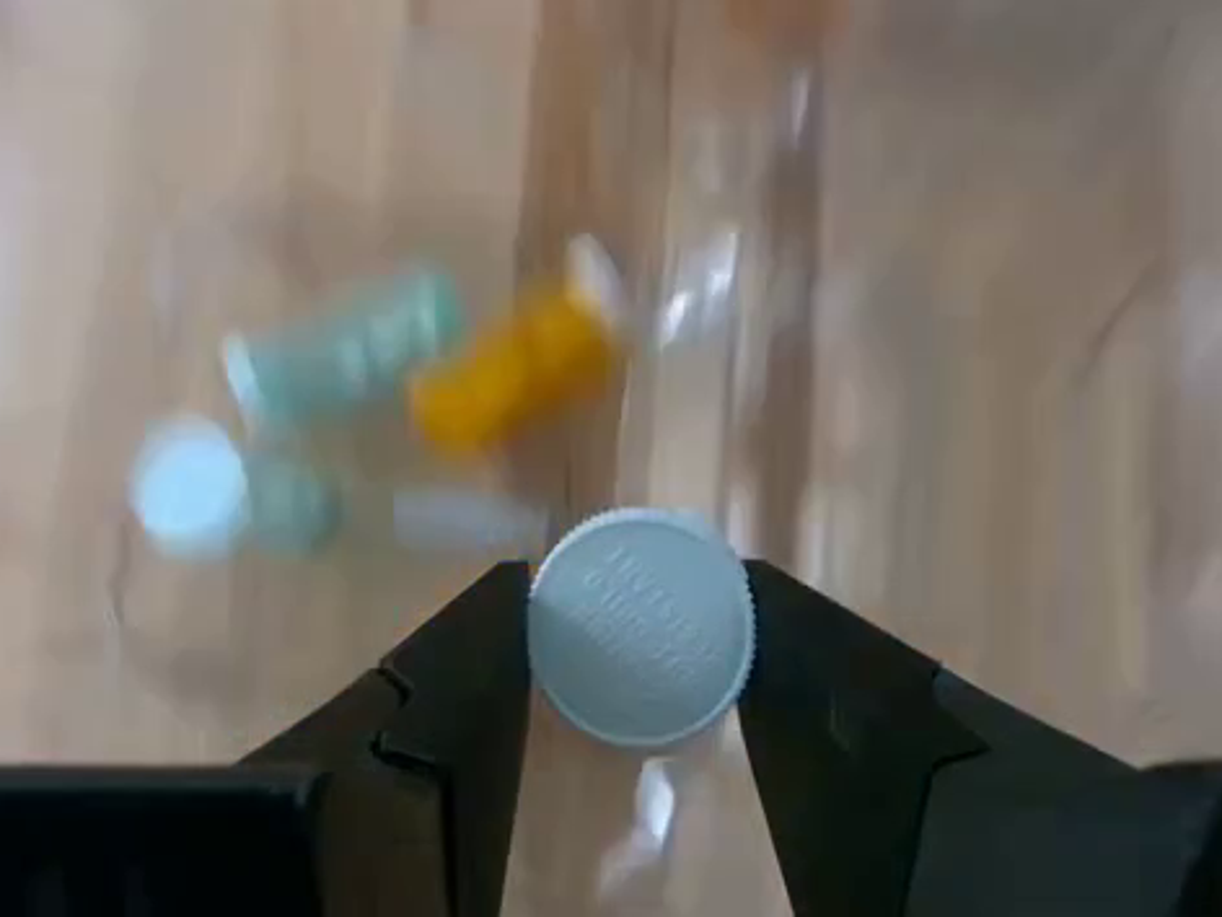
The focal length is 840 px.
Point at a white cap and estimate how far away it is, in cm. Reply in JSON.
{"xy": [643, 604], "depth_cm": 9.5}
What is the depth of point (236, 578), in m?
0.249
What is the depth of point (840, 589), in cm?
23.4
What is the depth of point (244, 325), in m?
0.262
